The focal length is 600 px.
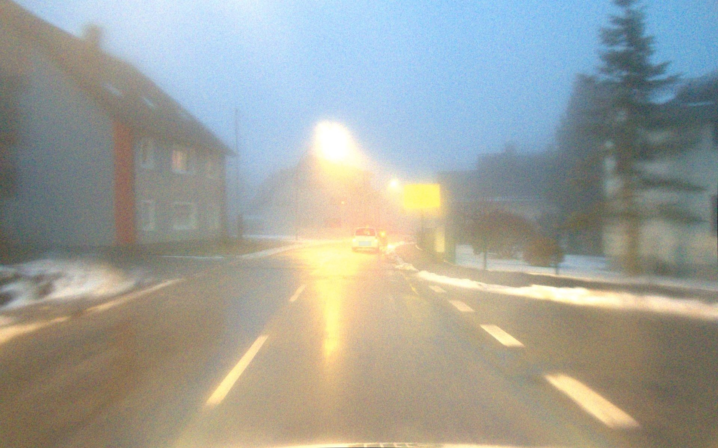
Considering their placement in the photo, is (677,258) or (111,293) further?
(677,258)

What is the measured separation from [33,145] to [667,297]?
25544 mm

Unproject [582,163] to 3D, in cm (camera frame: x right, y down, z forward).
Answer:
(679, -169, 1886)

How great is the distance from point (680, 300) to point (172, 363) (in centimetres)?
949

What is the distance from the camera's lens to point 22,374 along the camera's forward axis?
19.9ft

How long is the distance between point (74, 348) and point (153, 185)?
72.1ft

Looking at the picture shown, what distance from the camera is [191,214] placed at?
32924mm

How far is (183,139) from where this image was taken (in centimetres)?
3114

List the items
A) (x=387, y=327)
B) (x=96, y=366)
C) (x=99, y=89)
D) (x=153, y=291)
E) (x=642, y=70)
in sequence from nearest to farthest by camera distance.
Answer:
(x=96, y=366) < (x=387, y=327) < (x=153, y=291) < (x=642, y=70) < (x=99, y=89)

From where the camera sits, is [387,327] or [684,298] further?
[684,298]

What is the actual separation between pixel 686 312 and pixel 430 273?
7.15 meters

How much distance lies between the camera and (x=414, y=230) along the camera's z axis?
154 feet

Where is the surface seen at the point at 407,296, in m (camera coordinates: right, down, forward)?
(3.32, 5.63, 46.92)

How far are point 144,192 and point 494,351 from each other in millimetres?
23228

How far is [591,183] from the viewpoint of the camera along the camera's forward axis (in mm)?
18509

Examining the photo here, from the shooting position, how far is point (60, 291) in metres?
13.3

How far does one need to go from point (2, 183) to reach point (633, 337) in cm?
2722

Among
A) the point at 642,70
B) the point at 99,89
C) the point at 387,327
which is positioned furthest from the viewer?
the point at 99,89

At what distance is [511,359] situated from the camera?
22.8 ft

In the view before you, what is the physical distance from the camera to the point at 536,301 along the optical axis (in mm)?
11799

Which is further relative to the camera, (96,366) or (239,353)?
(239,353)

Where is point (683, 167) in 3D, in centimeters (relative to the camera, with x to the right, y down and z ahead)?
(1117, -177, 2119)

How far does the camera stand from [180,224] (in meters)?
31.3
